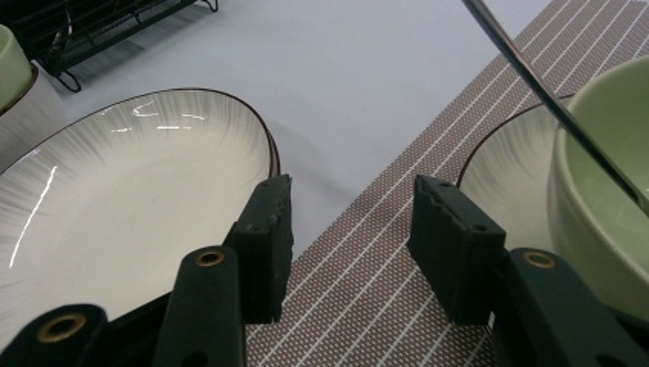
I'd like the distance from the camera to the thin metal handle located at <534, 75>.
4.0 in
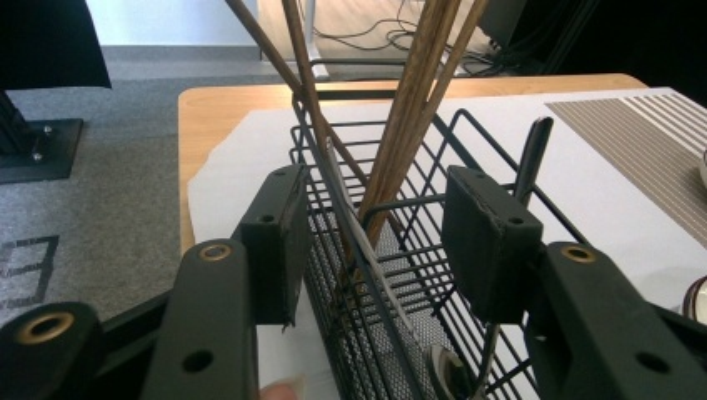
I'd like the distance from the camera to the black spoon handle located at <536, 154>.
5.5 in
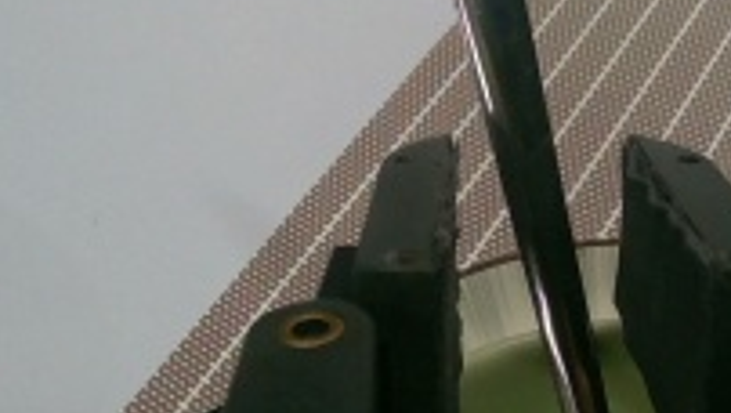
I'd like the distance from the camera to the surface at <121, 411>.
8.1 in
